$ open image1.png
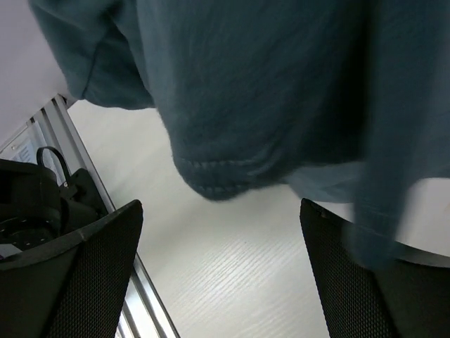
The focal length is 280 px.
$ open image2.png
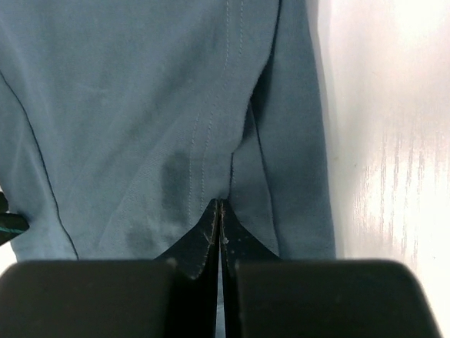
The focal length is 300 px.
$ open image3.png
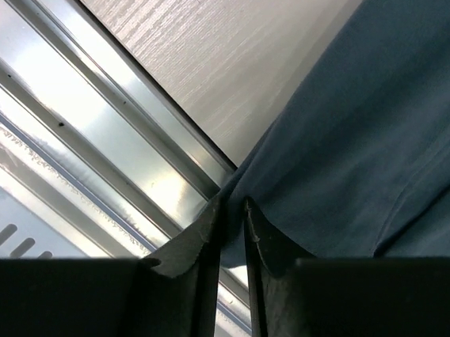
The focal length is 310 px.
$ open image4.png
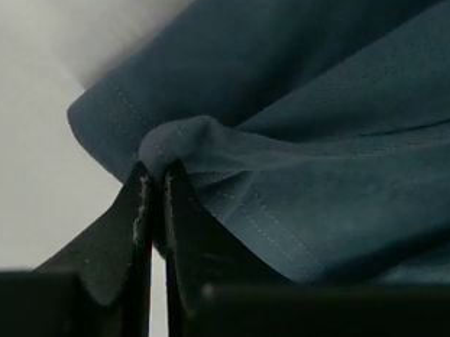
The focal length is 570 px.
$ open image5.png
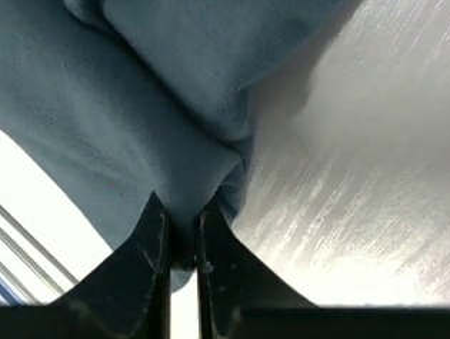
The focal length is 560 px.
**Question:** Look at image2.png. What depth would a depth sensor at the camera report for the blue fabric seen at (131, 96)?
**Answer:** About 155 mm.

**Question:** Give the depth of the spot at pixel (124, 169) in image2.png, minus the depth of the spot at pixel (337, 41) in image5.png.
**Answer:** 44 mm.

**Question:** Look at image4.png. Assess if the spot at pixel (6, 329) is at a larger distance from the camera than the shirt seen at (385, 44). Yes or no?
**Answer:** No.

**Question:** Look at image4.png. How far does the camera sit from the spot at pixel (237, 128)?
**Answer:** About 158 mm.

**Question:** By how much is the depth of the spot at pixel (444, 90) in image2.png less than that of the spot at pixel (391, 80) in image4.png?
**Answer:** 27 mm.

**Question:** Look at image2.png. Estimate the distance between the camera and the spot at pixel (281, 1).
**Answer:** About 124 mm.

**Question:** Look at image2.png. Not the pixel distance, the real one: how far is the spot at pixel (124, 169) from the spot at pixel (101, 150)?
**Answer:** About 18 mm.

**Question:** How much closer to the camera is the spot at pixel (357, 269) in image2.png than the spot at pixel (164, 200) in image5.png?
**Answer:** 102 mm.

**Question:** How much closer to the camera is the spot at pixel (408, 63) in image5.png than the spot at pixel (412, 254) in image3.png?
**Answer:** 38 mm.

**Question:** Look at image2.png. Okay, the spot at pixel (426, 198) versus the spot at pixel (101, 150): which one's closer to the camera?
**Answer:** The spot at pixel (426, 198).

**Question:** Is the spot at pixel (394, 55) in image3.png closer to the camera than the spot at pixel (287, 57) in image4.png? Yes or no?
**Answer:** Yes.

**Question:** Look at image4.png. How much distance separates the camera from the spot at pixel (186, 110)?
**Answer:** About 161 mm.

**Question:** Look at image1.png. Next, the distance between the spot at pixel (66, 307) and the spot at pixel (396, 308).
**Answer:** About 89 mm.

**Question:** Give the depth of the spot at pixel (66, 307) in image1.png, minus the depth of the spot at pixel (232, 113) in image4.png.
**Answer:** -83 mm.

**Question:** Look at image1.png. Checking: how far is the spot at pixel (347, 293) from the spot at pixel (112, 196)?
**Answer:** About 375 mm.

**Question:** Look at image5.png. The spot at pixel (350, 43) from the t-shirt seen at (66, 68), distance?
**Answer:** About 76 mm.

